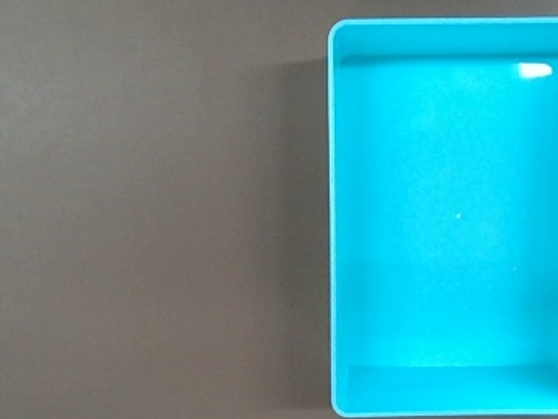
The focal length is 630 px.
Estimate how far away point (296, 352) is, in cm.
63.3
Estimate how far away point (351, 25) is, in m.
0.479
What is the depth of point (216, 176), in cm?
59.7
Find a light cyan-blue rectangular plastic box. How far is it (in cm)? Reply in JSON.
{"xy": [483, 136], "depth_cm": 58.8}
